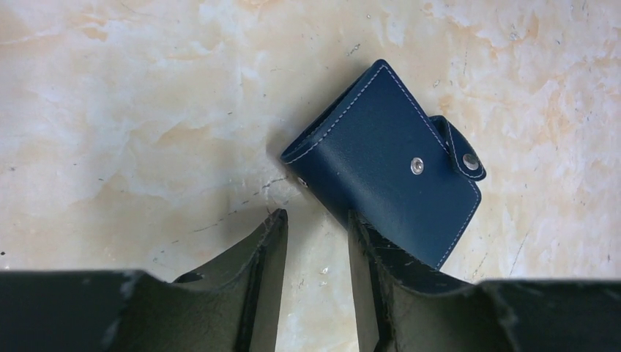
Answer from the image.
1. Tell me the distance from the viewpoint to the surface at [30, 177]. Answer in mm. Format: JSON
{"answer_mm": 110}
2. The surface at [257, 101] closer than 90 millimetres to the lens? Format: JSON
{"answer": false}
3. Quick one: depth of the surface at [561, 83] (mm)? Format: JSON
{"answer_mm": 257}
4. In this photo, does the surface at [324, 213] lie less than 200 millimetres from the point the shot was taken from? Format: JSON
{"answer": true}
